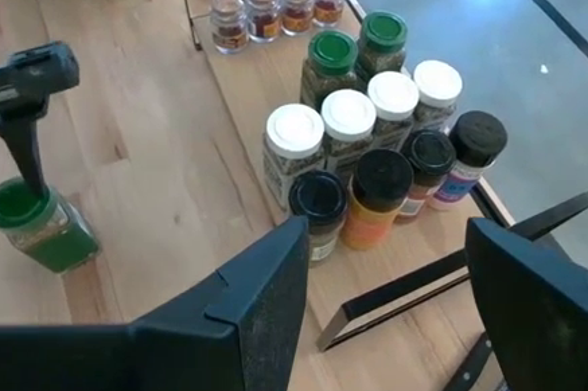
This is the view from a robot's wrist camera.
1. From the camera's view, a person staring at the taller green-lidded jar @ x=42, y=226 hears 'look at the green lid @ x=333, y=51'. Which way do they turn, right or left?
right
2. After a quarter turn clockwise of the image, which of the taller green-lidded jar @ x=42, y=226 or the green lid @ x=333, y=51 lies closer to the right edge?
the green lid
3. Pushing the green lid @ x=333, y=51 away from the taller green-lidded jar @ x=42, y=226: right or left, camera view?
right
